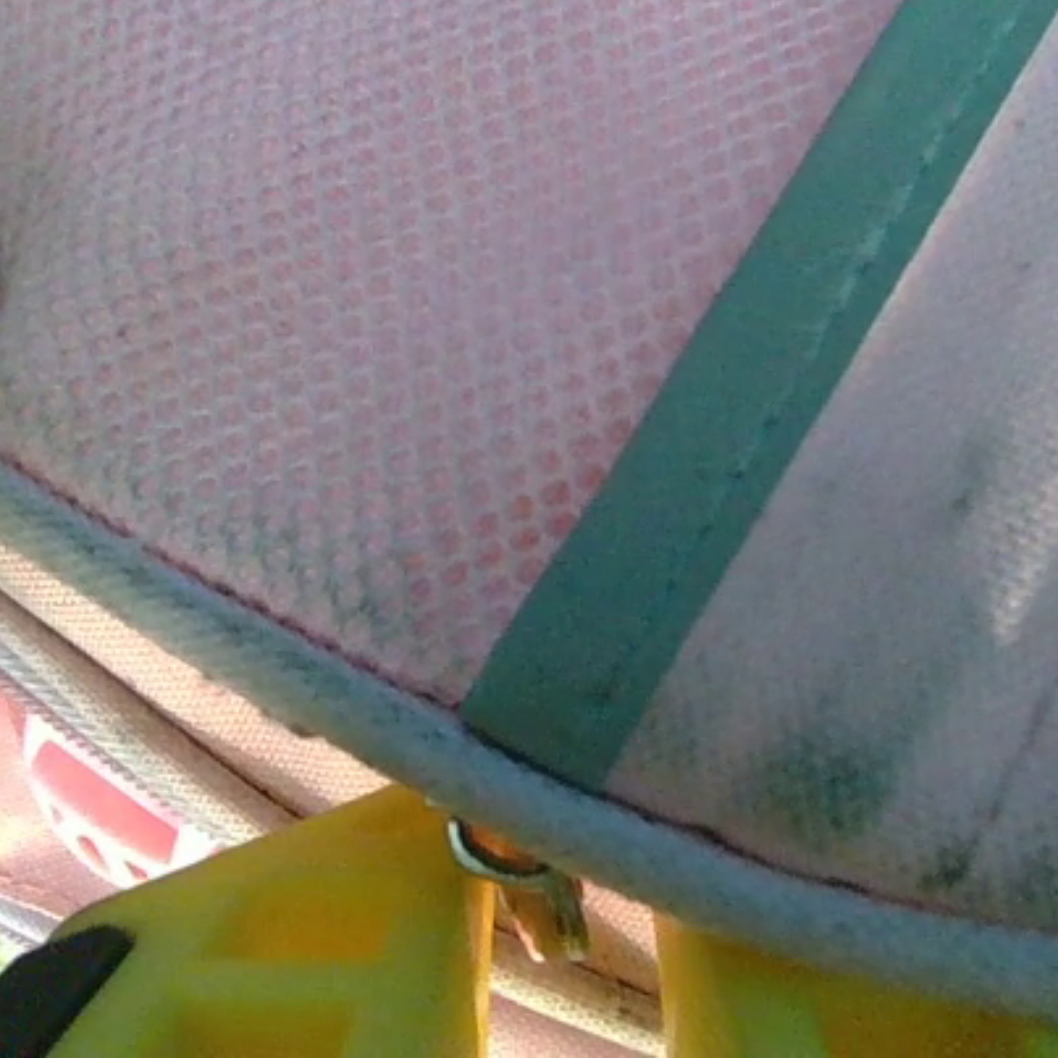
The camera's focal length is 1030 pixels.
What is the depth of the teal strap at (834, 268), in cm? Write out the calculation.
True span ≈ 1.1 cm
Edge pixels: (765, 227), (887, 300)
Span in the image = √((887 − 765)² + (300 − 227)²) = 142 px
Depth = focal length × true span ÷ span in the image = 1030 × 1.1 ÷ 142 = 8.0 cm
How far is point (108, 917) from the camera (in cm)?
6.6
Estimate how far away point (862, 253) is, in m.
0.078
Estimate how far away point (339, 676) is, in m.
0.072
